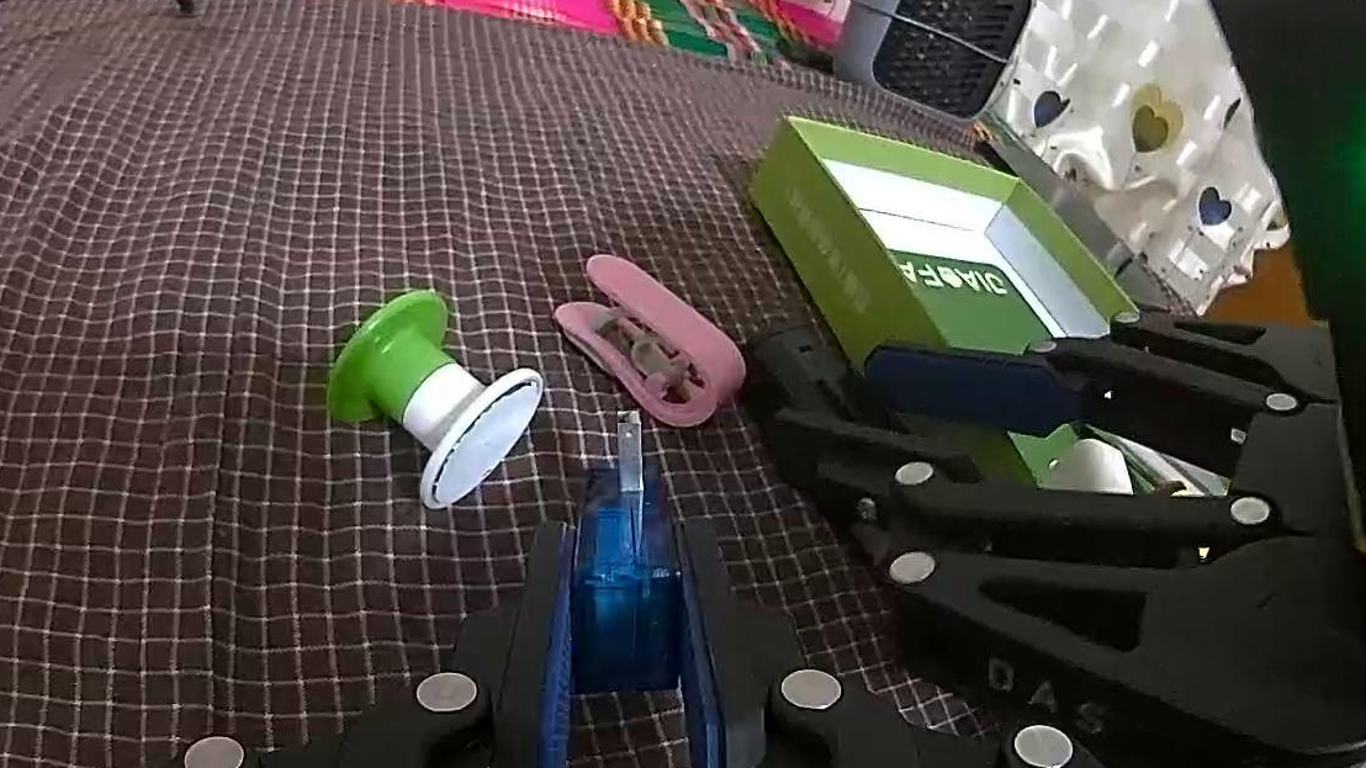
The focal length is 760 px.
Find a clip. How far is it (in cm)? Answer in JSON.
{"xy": [676, 363], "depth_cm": 18.5}
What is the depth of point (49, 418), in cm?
12.9
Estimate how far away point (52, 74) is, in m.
0.208
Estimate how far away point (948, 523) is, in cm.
11.4
